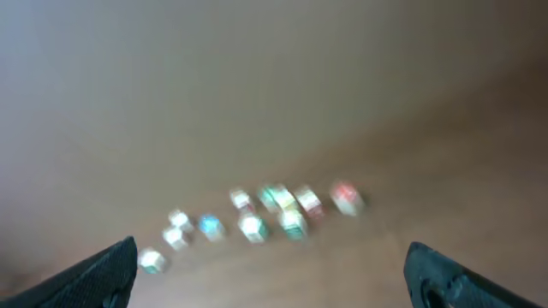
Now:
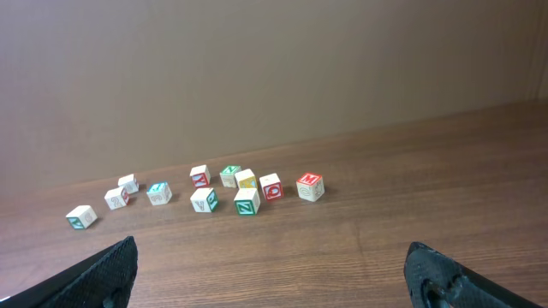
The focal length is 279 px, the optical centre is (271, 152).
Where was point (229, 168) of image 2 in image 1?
[267, 192]
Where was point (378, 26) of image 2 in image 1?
[383, 26]
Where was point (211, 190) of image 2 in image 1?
[258, 219]
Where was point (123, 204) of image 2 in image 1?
[184, 243]
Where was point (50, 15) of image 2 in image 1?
[83, 93]
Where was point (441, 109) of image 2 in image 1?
[464, 90]
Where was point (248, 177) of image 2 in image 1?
[288, 199]
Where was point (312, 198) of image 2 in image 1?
[354, 212]
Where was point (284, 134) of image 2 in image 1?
[312, 147]
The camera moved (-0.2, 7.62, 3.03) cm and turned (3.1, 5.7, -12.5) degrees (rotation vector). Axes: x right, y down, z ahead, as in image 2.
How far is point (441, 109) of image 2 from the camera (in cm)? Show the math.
Same point in image 1: (464, 90)
Lens distortion: small
Corrected for the turn = (464, 90) rotated by (-3.1, -5.7, 12.5) degrees = (431, 146)
Disparity in y = 146 − 109 = 37 px
Pixels from centre = 146 − 152 = -6 px
Depth = (focal length × move down − pixels from centre × move ahead) / disparity = (279 × 7.62 − (-6) × 3.03) / 37 = (2125.98 − (-18.18)) / 37 = 2144.16 / 37 = 58.0 cm
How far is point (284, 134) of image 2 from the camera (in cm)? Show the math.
Same point in image 1: (312, 147)
Lens distortion: small
Corrected for the turn = (312, 147) rotated by (-3.1, -5.7, 12.5) degrees = (283, 168)
Disparity in y = 168 − 134 = 34 px
Pixels from centre = 168 − 152 = 16 px
Depth = (focal length × move down − pixels from centre × move ahead) / disparity = (279 × 7.62 − 16 × 3.03) / 34 = (2125.98 − 48.48) / 34 = 2077.5 / 34 = 61.1 cm
